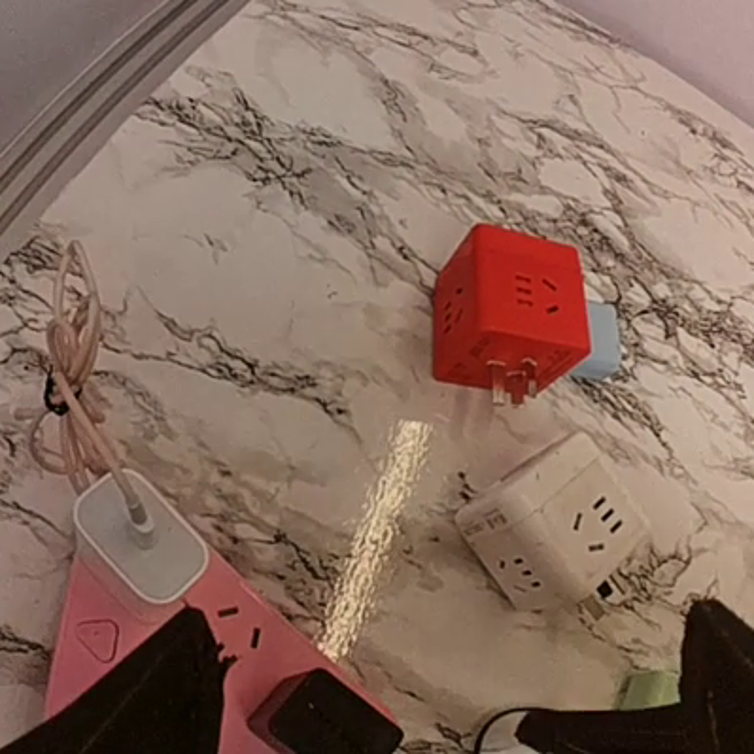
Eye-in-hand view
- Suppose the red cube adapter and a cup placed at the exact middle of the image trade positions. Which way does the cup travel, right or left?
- right
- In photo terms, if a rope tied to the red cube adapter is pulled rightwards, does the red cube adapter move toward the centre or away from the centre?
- away from the centre
